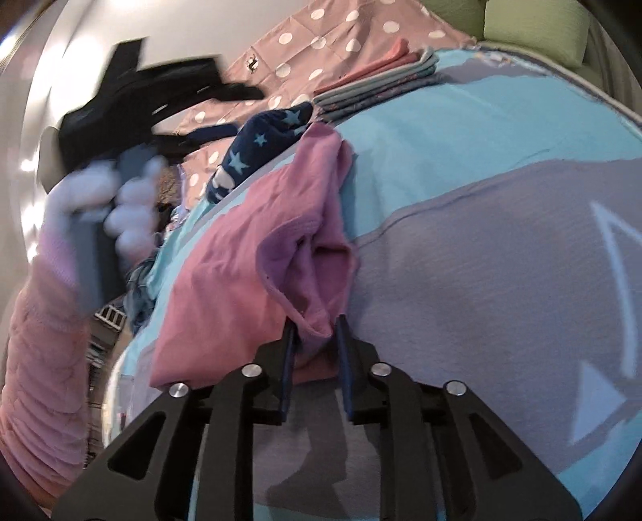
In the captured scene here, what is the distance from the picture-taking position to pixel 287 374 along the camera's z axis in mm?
82

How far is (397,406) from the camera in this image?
60 millimetres

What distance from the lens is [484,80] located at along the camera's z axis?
9.38 inches

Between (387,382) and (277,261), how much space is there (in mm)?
92

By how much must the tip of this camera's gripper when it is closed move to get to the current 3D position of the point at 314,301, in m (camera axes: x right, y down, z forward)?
(-0.003, -0.014, 0.003)

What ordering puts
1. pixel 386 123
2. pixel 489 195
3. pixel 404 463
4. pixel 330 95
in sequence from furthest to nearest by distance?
pixel 330 95 > pixel 386 123 > pixel 489 195 > pixel 404 463

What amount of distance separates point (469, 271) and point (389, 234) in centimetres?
6.1

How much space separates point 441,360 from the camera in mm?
95

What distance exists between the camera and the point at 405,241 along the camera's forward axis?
0.147 m

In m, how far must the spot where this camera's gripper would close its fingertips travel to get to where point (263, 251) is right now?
0.052

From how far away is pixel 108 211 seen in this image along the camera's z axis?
0.365 feet

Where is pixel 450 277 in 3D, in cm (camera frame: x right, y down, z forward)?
(6.9, 0.8, 11.6)

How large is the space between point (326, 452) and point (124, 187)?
192 millimetres

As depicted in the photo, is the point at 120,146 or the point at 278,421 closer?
the point at 278,421

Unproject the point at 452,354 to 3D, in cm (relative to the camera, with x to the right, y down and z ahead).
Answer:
(6.0, 4.2, 9.3)

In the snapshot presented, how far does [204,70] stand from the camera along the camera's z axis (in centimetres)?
12.2

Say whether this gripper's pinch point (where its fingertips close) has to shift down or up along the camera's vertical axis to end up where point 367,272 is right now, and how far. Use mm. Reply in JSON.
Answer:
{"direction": "up", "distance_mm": 30}

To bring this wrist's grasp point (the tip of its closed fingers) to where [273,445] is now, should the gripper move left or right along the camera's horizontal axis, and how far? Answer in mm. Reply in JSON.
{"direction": "left", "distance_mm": 27}

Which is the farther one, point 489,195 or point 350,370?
point 489,195

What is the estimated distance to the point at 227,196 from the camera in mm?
503

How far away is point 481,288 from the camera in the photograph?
0.334 ft

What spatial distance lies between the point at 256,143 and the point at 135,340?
0.919m

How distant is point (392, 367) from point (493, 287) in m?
0.067

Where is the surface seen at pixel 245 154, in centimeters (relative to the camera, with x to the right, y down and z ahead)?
(-15.2, -22.2, 46.5)

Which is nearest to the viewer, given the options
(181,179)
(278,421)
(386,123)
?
(278,421)

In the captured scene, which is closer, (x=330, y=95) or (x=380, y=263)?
(x=380, y=263)

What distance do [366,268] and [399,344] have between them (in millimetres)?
56
